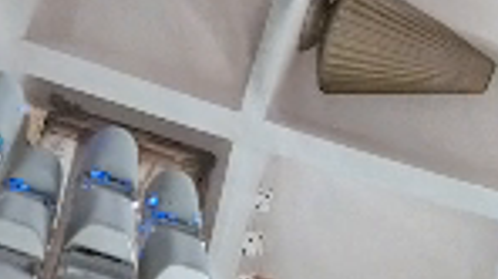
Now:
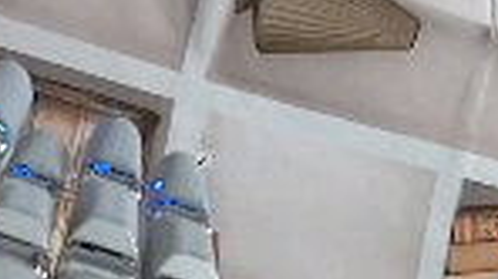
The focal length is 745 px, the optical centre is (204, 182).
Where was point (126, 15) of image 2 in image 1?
[184, 51]
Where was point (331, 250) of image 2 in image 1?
out of view
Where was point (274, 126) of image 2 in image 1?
[335, 170]
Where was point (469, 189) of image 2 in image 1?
out of view
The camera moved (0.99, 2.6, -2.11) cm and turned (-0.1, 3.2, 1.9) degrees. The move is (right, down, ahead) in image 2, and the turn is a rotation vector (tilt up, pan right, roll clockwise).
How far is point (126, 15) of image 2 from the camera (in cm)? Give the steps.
Match in image 1: (184, 51)
Lens distortion: small, but non-square pixels can throw off triangulation
Depth ≈ 50.2 cm
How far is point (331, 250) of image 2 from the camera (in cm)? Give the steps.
Match in image 1: out of view, so can't triangulate
Depth ≈ 52.6 cm
